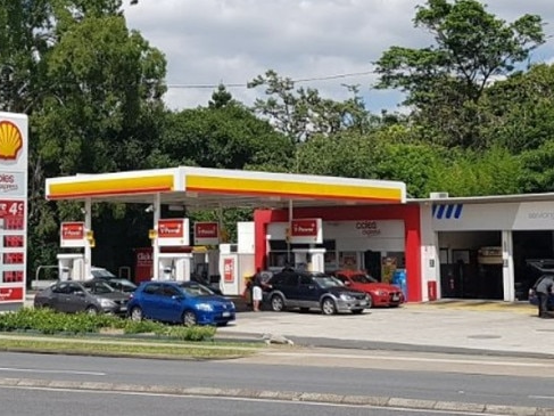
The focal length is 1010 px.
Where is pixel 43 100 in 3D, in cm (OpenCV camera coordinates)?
(-1321, -606, 5704)

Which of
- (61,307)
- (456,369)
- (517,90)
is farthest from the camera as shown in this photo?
(517,90)

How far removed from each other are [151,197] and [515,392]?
97.2ft

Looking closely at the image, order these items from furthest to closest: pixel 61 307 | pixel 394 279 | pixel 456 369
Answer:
pixel 394 279 → pixel 61 307 → pixel 456 369

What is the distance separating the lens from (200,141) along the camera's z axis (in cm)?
6615

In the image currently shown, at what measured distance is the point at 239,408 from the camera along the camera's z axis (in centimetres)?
1304

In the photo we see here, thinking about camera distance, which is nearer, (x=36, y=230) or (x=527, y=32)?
(x=36, y=230)

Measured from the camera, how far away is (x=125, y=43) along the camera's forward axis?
56.0 meters

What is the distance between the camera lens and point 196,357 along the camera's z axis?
21.4m

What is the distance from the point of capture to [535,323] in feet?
108

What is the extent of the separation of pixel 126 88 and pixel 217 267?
41.3ft

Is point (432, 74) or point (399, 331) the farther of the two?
point (432, 74)

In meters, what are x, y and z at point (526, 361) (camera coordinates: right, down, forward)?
(5.34, 3.29, 21.67)

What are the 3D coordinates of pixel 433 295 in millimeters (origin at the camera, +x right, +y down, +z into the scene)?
(7007, 3910, 45096)

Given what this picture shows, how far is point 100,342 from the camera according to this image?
81.2 ft

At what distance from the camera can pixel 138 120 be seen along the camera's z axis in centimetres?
5987

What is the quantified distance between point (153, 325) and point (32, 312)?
4164 millimetres

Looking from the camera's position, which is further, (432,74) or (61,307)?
(432,74)

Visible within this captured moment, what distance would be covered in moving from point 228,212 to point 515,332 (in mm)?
37225

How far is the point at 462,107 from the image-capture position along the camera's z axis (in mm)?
68679

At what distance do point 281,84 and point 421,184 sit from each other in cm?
1980

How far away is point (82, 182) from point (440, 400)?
28.7 meters

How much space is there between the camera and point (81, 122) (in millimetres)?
56466
